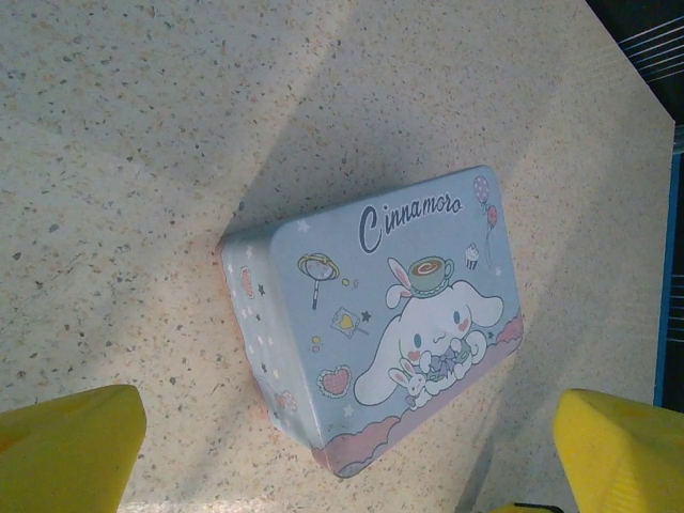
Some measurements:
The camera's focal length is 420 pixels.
[request] Which sits further from the lens, the point at (x=455, y=361) or the point at (x=621, y=115)?
[1] the point at (x=621, y=115)
[2] the point at (x=455, y=361)
[reply] 1
[request] What depth would a depth sensor at the camera report for the point at (x=554, y=227)?
[1] 47 centimeters
[2] 65 centimeters
[3] 33 centimeters
[4] 92 centimeters
[reply] 1
[request] Check: the point at (x=610, y=339) nearer than 40 centimeters to camera?
[1] No
[2] Yes
[reply] 1
[request] Of the point at (x=74, y=231) and the point at (x=236, y=35), which sits deeper in the scene?
[1] the point at (x=236, y=35)
[2] the point at (x=74, y=231)
[reply] 1
[request] Estimate the camera's range to the point at (x=392, y=350).
[1] 97 centimeters
[2] 22 centimeters
[3] 46 centimeters
[reply] 2
